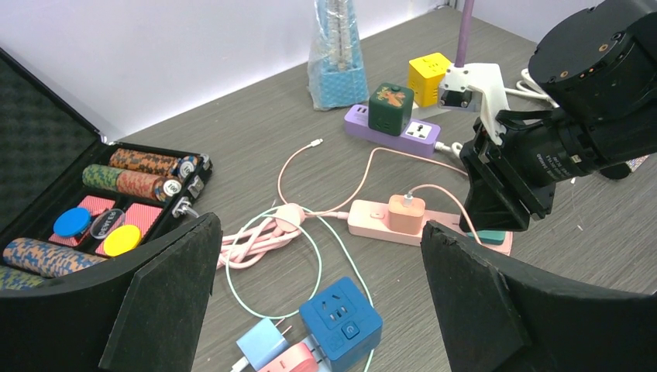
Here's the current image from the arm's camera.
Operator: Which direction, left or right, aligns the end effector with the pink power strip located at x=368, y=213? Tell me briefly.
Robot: My answer: right.
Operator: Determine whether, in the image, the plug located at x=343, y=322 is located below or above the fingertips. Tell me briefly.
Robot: The plug located at x=343, y=322 appears below the fingertips in the image.
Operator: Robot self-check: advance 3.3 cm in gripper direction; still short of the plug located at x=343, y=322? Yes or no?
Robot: No
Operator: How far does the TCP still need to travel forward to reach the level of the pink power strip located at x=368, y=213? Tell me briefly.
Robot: Looks like 18.1 cm.
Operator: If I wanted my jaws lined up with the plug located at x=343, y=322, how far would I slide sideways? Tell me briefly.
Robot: 1.7 cm to the right, more or less.
